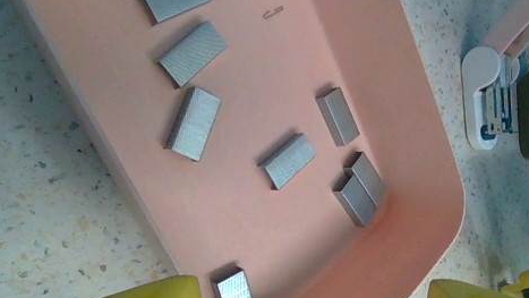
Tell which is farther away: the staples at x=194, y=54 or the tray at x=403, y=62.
tray
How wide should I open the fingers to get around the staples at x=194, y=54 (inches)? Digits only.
0.5
